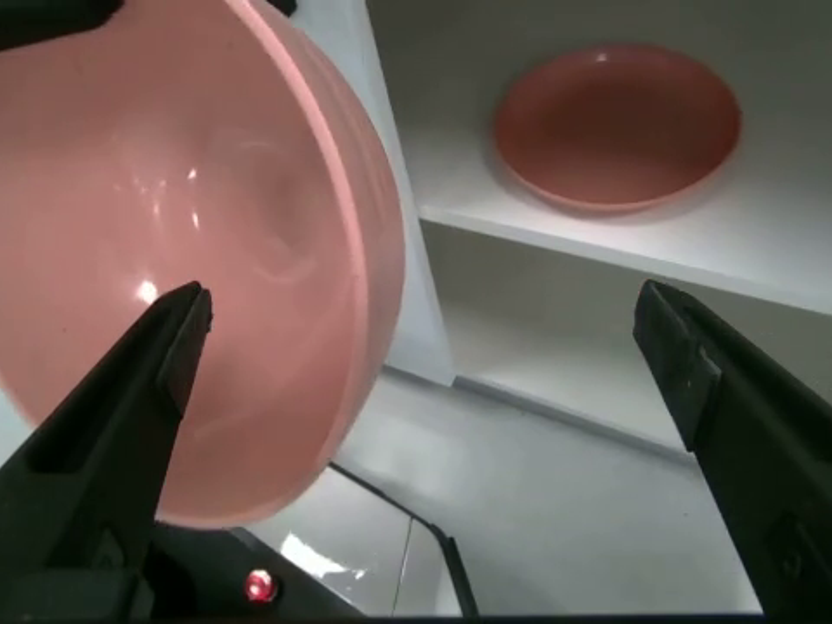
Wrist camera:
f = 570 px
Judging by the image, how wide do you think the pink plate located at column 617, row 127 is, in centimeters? 16.4
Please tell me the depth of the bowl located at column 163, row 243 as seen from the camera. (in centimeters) 17.1
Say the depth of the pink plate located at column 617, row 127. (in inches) 16.6
